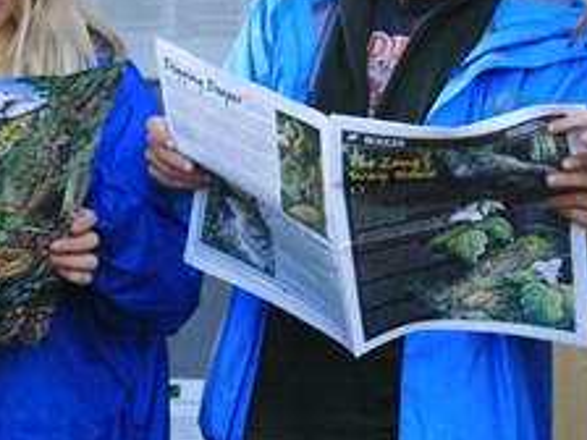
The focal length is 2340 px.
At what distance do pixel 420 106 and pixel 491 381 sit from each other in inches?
16.4

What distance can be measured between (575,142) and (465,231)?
217 mm

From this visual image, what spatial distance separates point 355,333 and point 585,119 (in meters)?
0.44

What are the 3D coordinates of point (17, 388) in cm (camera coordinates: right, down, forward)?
(-42, 26, 355)

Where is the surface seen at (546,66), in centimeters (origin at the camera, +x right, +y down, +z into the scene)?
(37, -23, 349)

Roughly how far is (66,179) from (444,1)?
0.63 meters

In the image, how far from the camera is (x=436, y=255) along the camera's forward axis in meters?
3.32

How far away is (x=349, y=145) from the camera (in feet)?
10.5

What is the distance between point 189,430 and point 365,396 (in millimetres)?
2679

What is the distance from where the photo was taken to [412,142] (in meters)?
3.21

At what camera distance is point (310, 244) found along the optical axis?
10.9 ft

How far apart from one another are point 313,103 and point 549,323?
513 mm

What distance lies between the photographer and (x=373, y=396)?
3.45 metres

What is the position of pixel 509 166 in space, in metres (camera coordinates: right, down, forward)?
(0.30, -0.07, 3.26)

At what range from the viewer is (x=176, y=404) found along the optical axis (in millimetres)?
6118

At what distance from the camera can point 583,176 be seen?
3254 mm

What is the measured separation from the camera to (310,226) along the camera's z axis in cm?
330

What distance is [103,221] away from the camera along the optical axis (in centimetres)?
358
